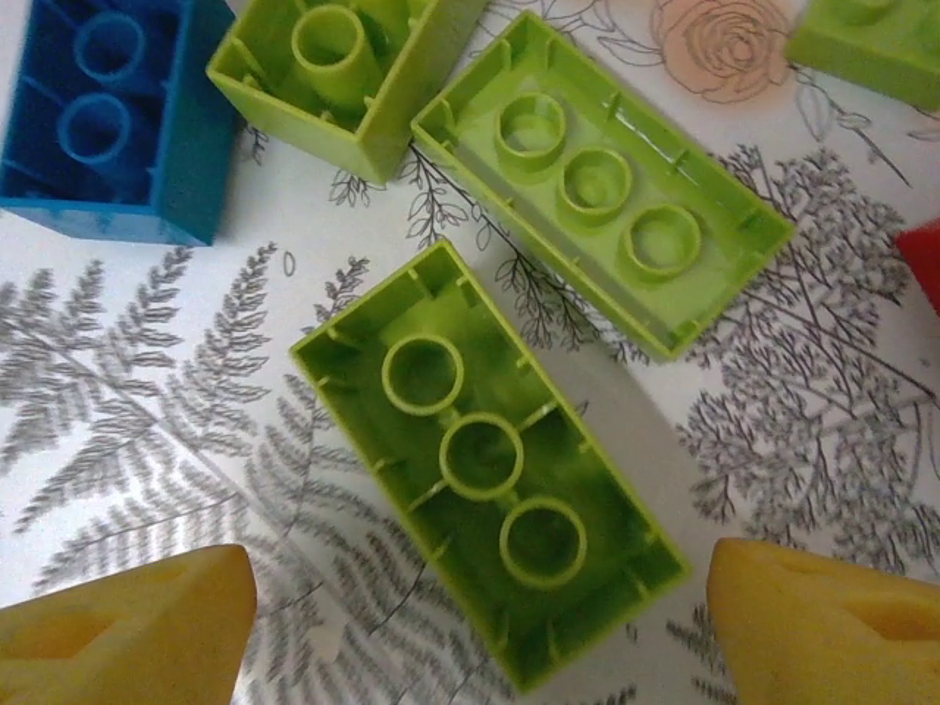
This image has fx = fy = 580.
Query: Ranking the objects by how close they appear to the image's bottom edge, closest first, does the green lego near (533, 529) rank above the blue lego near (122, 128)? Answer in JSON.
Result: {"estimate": "yes"}
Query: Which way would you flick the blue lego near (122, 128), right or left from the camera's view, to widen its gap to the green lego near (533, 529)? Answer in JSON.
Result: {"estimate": "left"}
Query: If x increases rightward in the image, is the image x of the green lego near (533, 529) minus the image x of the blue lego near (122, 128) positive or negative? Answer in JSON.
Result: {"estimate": "positive"}
